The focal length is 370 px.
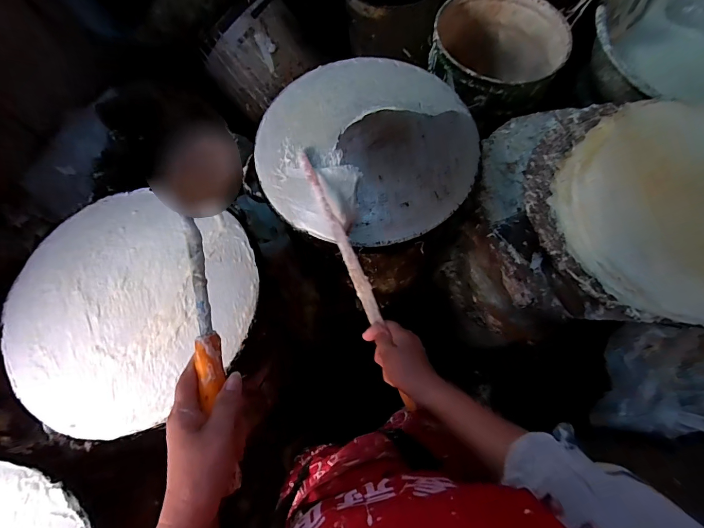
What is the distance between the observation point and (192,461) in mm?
300

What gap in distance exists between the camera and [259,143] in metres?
0.64

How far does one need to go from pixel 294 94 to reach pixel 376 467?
2.022 feet

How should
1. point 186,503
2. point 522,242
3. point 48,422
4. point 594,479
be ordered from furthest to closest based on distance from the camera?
point 522,242, point 48,422, point 594,479, point 186,503

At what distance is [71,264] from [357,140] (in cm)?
49.1

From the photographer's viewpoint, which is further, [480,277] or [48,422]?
[480,277]

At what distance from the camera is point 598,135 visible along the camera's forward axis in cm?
63.0

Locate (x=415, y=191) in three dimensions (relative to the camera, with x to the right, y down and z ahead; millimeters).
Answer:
(102, -117, 597)

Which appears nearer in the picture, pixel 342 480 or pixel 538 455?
pixel 538 455

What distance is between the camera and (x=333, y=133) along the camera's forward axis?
2.076ft

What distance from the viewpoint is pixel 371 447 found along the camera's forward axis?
497mm

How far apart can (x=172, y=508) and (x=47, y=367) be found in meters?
0.37

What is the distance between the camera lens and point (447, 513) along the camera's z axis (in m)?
0.27

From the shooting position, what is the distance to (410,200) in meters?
0.59

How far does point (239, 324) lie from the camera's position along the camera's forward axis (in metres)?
0.53

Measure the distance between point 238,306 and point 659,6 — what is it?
4.134 ft

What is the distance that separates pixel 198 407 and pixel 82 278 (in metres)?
0.36

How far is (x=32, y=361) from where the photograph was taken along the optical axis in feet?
1.73

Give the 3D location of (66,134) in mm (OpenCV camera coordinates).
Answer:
(-649, -294, 844)

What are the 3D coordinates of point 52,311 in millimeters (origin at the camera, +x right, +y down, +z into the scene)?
(-441, 70, 547)

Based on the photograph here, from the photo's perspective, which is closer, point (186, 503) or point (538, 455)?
point (186, 503)

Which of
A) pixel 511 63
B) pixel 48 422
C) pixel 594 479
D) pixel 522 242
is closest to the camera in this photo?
pixel 594 479

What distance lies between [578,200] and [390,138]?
325mm
